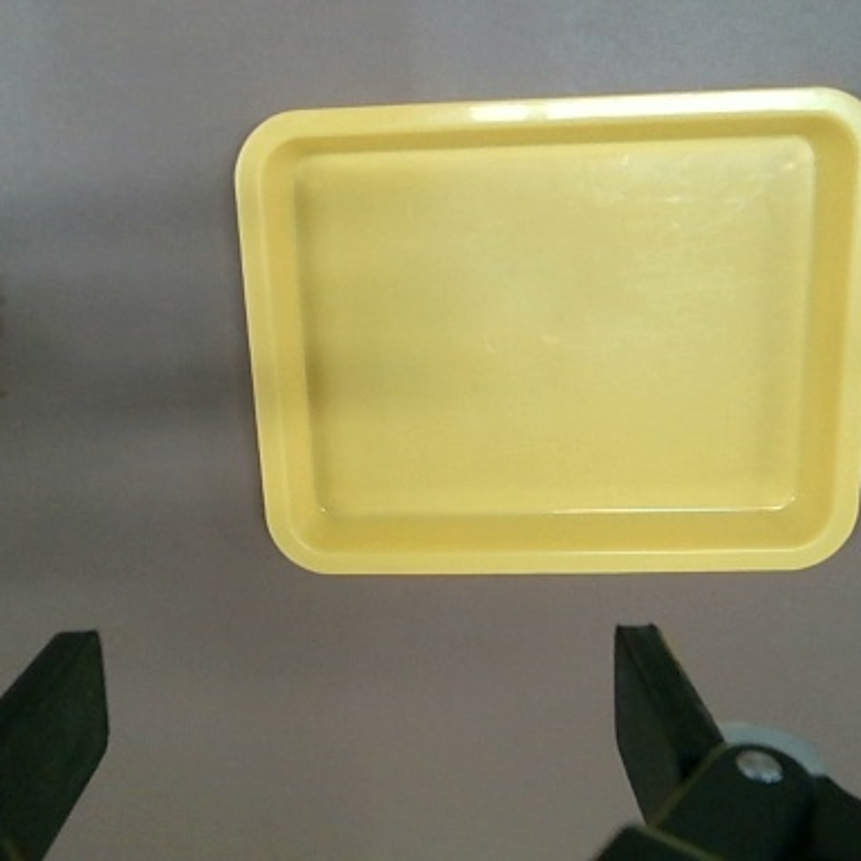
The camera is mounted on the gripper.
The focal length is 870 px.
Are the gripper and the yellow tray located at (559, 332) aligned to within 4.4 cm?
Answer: No.
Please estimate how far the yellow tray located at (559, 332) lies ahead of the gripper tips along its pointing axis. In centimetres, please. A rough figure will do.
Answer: 33
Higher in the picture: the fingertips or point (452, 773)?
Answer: The fingertips.
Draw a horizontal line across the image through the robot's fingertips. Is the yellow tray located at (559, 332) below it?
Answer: No.
